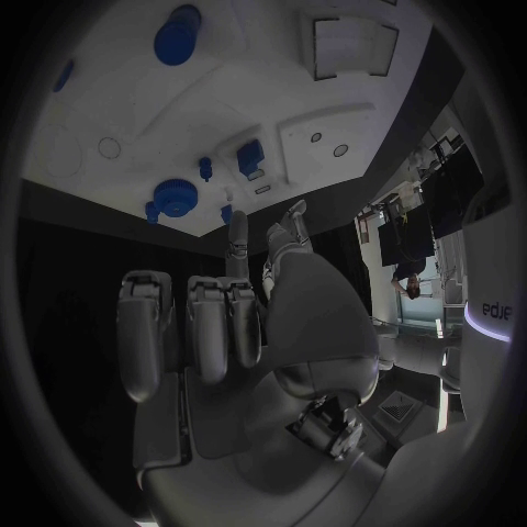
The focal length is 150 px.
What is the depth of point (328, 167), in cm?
19.8
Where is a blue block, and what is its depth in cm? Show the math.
Location: (249, 154)
Endpoints: (238, 167), (262, 147)
Apparent size = √((262 - 238)² + (167 - 147)²) = 31 px
Real size ≈ 2.9 cm
Distance = focal length · real size / apparent size = 150 · 2.9 / 31 = 14.0 cm
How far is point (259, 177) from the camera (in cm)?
19.5
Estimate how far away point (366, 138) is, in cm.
14.2
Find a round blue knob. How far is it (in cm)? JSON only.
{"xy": [175, 198], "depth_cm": 16.2}
